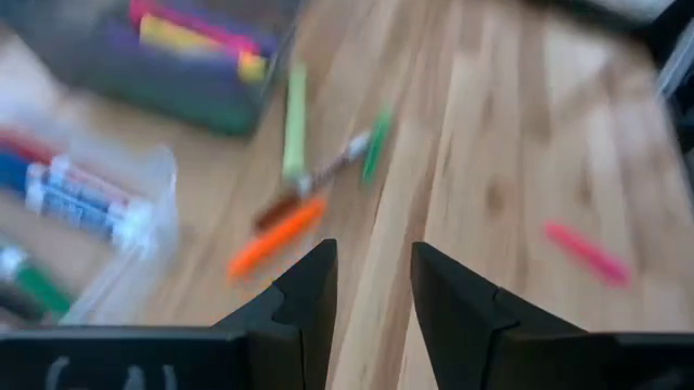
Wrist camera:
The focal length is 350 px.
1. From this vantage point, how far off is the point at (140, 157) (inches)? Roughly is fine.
The camera is 11 inches from the point at (140, 157).
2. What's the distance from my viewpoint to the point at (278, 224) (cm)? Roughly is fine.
I'd say 27 centimeters.
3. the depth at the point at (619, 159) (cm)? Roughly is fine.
I'd say 42 centimeters.
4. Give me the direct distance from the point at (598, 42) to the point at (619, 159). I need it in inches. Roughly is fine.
~10 inches
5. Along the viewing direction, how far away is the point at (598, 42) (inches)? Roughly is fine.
About 21 inches from the camera.
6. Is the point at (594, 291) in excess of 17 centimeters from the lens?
yep
